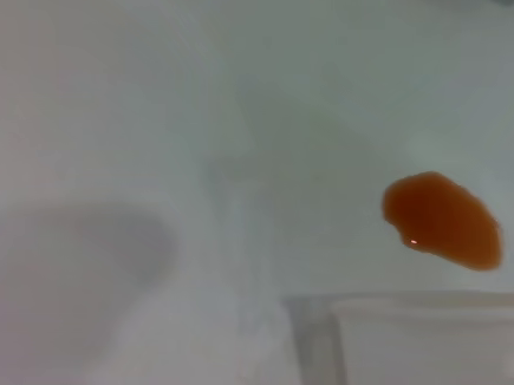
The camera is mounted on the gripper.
need width of the glossy orange-brown blob
Roughly is fine. Reply in plain English. 29mm
How long is the glossy orange-brown blob from one end to the other? Roughly is fine. Reply in plain English. around 48mm
Need depth of the translucent white plastic cup from the camera. Roughly is fine. Reply in plain English. Approximately 255mm.
